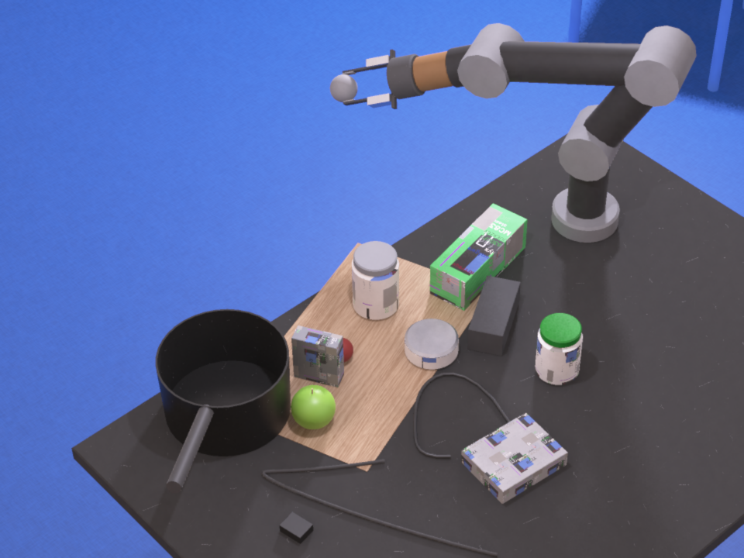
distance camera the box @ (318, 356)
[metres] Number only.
2.58
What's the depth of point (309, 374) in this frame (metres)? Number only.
2.62
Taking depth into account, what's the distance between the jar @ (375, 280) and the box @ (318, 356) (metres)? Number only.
0.16
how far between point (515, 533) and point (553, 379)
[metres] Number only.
0.29
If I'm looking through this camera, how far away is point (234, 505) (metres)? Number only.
2.46
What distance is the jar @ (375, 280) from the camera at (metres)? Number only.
2.65
